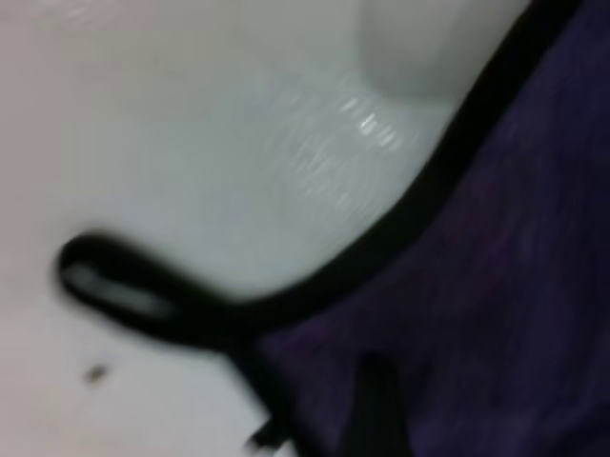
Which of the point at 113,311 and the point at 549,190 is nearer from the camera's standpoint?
the point at 549,190

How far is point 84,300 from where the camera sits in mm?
150

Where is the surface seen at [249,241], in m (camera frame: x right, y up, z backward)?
(-0.013, -0.002, -0.143)

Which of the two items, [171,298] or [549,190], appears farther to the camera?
[171,298]

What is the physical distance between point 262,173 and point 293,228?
1.5 cm

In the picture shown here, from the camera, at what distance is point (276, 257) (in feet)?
0.47

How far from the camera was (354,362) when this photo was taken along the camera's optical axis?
0.461 ft

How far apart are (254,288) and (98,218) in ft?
0.14

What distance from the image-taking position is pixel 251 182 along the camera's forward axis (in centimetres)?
14.1

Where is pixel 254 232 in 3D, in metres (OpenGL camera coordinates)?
(-0.011, 0.000, -0.143)

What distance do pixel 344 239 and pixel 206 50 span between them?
55mm

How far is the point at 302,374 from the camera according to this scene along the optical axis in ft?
0.47

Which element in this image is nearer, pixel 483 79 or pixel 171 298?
pixel 483 79

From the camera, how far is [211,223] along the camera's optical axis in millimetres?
144

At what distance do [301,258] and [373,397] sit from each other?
47 millimetres

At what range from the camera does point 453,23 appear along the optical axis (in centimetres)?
12.8

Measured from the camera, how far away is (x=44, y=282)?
15.3 centimetres

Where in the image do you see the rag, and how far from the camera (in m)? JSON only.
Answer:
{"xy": [496, 286], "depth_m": 0.132}
